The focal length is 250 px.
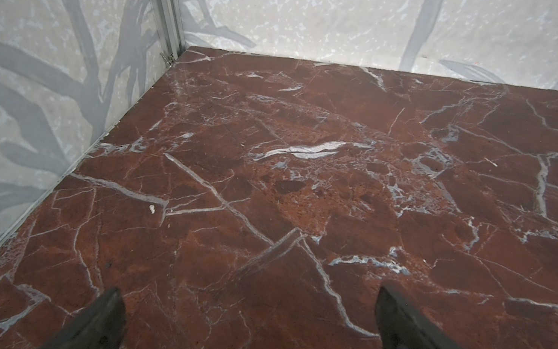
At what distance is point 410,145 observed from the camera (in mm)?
282

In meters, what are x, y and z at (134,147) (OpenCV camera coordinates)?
(-0.153, -0.027, 0.250)

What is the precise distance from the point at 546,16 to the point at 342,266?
0.412 metres

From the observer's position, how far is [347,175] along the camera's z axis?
0.250 metres

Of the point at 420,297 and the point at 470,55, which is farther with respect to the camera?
the point at 470,55

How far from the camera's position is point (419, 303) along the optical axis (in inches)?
7.28

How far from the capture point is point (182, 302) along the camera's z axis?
16.8 cm

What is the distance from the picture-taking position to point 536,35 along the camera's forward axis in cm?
36.4

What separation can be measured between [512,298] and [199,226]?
0.222 m

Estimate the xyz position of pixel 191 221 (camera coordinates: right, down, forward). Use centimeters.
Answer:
(-7.3, 3.6, 20.5)

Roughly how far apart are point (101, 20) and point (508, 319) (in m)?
0.471

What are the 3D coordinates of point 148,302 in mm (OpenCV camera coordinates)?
(-88, 80, 166)

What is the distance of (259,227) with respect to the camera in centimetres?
20.7

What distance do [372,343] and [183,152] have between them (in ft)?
0.689

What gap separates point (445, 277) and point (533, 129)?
23.2 cm

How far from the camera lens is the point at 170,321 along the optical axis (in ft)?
0.528

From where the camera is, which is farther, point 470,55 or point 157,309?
point 470,55

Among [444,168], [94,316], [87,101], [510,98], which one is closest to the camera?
[94,316]

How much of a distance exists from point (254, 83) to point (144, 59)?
199mm

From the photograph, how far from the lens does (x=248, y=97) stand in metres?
0.318

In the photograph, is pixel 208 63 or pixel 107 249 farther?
pixel 208 63

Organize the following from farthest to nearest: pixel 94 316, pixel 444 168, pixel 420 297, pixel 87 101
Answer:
pixel 87 101 > pixel 444 168 > pixel 420 297 > pixel 94 316

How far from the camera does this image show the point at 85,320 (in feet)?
0.238
